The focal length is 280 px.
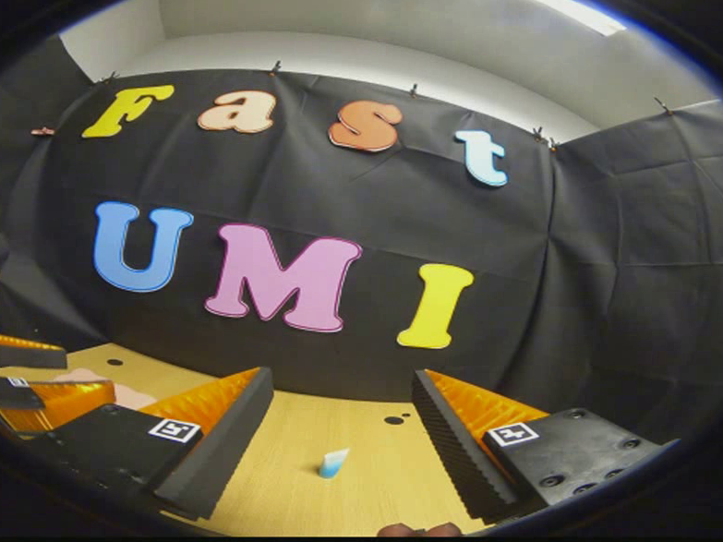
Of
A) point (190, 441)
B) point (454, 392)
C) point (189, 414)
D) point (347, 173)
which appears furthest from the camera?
point (347, 173)

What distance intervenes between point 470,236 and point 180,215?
821 mm

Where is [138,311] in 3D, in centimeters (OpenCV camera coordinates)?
(-67.0, 13.6, 62.3)

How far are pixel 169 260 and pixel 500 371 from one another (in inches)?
44.31

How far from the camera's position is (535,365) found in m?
0.769

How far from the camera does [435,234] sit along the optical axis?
749 mm

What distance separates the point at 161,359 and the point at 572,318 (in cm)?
142.6

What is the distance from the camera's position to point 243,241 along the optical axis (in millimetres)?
664

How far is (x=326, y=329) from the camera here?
721mm

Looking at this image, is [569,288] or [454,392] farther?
[569,288]

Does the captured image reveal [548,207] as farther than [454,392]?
Yes

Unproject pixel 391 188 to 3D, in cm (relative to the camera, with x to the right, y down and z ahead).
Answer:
(8.2, -25.1, 72.3)

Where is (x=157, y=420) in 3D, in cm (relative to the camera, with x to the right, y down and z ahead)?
(-6.9, 5.8, 6.0)

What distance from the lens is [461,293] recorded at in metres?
0.773

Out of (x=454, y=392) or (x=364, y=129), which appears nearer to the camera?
(x=454, y=392)

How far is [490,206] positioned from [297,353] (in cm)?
75.1

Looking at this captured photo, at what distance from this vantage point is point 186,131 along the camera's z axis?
60.1 centimetres

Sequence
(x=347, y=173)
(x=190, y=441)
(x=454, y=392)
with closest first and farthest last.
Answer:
(x=190, y=441), (x=454, y=392), (x=347, y=173)

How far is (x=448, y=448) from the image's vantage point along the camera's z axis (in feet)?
0.265

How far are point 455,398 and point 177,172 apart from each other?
849 millimetres

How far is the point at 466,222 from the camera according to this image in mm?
763

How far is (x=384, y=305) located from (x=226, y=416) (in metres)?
0.669

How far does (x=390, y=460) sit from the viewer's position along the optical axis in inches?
20.86
